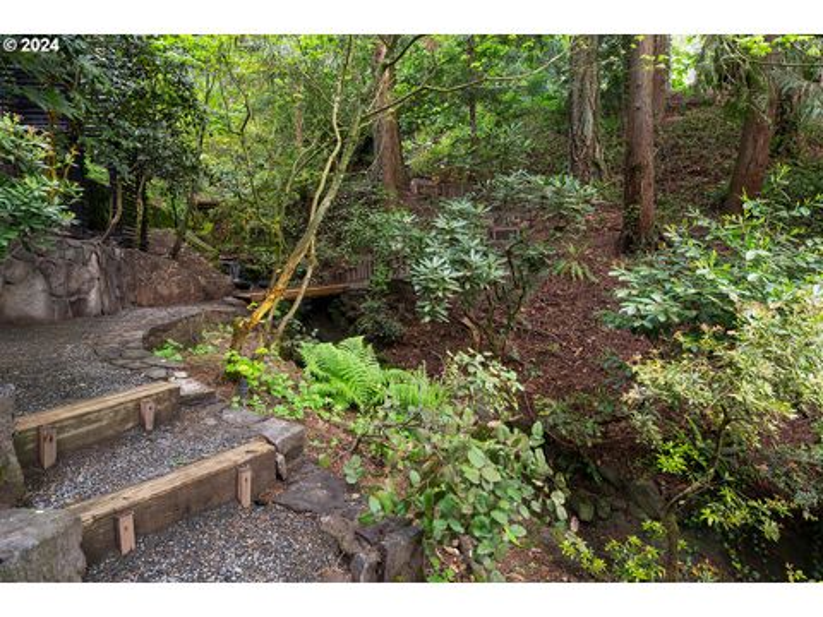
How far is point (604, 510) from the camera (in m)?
3.493
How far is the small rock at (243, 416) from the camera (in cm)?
259.0
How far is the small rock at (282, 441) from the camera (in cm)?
243.6
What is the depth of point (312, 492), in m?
2.158
